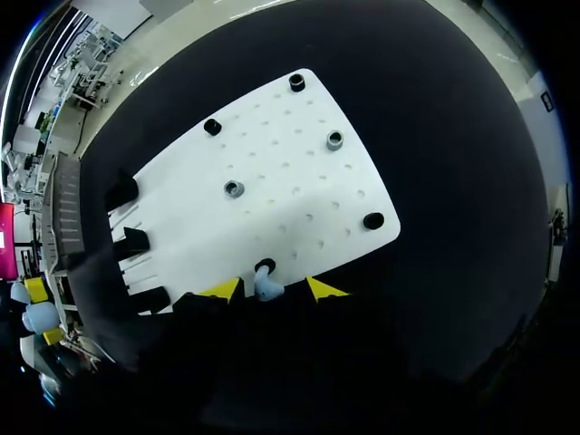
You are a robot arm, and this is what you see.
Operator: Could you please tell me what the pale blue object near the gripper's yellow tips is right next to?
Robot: A small black round piece
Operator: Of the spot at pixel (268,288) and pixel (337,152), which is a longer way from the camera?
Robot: pixel (337,152)
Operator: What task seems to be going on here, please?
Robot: Placing or removing small parts on a board
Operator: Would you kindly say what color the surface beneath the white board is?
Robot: Black or very dark
